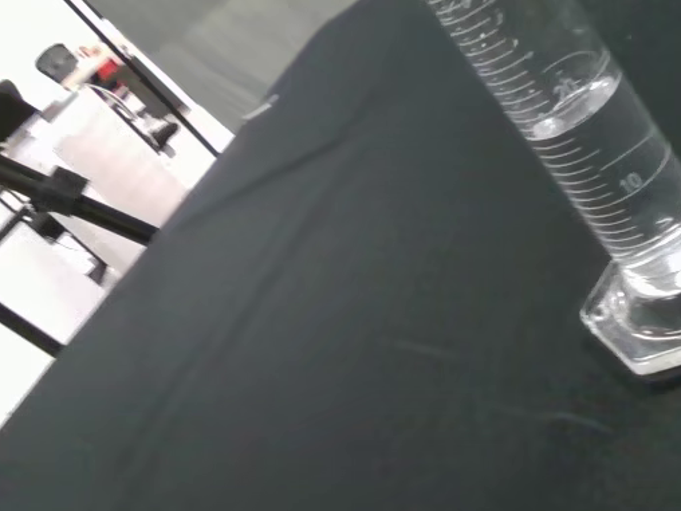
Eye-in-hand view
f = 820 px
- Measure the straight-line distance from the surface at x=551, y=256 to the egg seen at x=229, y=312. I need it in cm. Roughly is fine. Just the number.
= No egg in view
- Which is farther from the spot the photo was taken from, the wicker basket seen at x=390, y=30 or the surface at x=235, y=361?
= No wicker basket in view
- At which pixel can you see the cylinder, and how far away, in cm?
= x=575, y=117, 18 cm
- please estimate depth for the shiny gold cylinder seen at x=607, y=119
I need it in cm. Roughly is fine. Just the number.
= No shiny gold cylinder in this image
